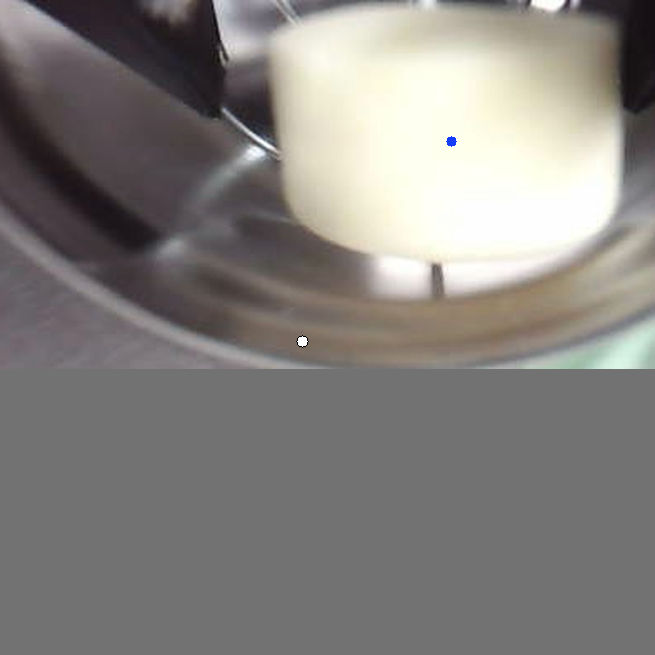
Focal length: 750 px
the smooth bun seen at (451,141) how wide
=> 3.7 cm
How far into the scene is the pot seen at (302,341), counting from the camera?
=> 10.8 cm
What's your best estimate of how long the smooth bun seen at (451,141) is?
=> 5.3 cm
